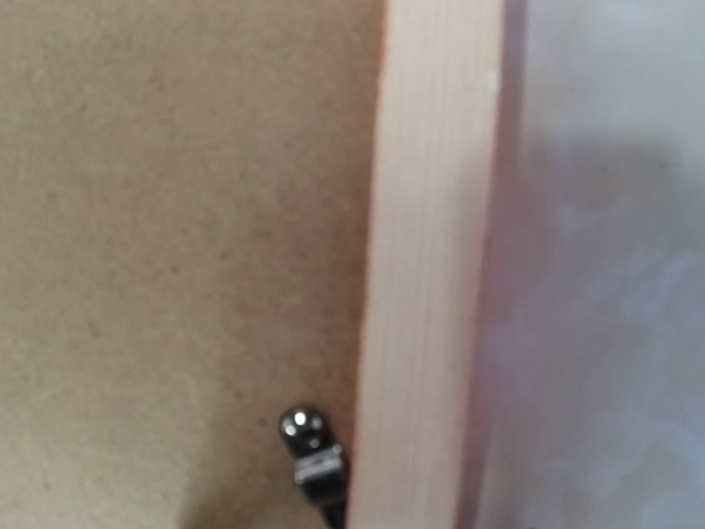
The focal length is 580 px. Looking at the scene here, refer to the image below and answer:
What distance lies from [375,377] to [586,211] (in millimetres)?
43

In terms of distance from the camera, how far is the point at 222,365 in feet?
0.292

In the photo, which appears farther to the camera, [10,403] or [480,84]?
[10,403]

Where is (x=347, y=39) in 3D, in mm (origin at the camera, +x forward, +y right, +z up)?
(82, -1, 33)

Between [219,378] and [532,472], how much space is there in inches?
2.18

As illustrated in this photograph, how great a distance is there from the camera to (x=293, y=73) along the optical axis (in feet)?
0.272

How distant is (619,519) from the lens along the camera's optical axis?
0.094 meters

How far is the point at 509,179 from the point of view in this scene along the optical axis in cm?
9.1

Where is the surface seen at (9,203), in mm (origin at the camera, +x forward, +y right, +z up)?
(92, -59, 11)

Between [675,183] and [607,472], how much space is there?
0.165ft

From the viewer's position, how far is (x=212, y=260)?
88mm

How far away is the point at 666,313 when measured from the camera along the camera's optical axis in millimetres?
89

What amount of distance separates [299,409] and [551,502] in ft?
0.157

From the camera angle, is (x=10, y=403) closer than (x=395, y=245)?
No

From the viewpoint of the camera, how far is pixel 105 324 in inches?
3.59

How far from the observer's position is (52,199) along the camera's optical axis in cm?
9.0

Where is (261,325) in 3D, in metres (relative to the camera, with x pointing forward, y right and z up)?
(0.088, -0.014, -0.009)

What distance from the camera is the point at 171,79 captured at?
85 millimetres

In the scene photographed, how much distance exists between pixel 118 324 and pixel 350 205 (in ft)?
0.140

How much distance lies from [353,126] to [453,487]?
0.173ft
